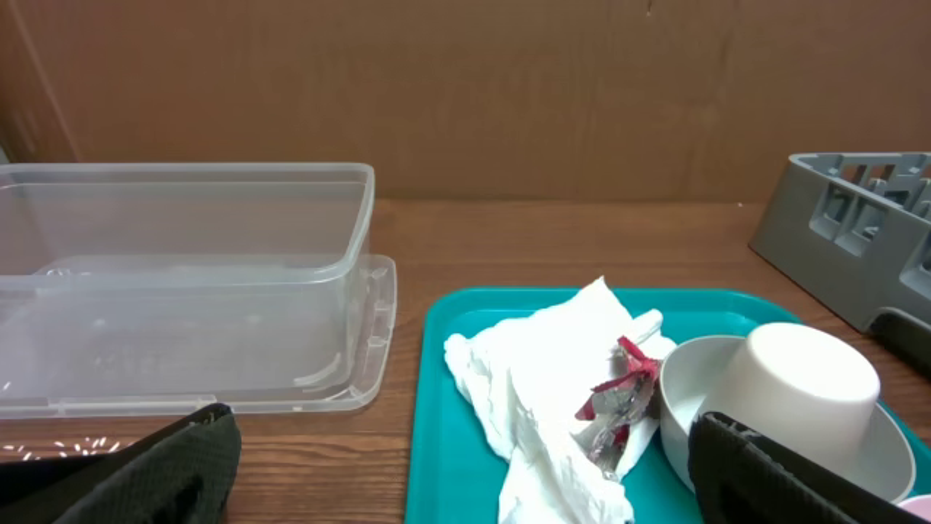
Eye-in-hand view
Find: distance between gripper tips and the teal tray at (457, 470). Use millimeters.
192 mm

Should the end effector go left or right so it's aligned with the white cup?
right

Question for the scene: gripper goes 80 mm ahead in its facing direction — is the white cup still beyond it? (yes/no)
yes

